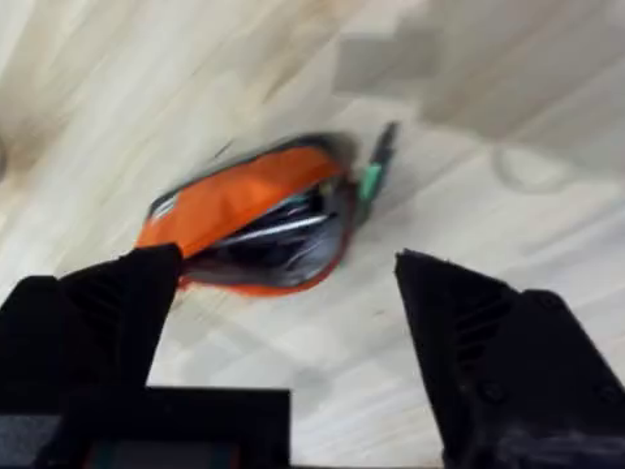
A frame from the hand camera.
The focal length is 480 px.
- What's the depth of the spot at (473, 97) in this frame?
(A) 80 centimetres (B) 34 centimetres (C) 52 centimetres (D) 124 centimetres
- (B) 34 centimetres
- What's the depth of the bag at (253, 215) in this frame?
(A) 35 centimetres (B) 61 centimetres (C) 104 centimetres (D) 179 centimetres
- (A) 35 centimetres
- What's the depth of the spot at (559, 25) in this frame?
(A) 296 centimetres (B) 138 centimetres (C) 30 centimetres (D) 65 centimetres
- (C) 30 centimetres
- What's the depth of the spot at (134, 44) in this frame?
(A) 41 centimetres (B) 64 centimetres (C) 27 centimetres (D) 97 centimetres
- (A) 41 centimetres
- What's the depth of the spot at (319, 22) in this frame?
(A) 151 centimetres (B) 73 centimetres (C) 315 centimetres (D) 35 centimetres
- (D) 35 centimetres
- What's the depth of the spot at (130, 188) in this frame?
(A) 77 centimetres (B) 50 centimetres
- (B) 50 centimetres
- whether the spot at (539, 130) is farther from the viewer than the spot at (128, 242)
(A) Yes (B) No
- (B) No
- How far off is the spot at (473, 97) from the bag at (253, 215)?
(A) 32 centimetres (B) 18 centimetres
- (B) 18 centimetres
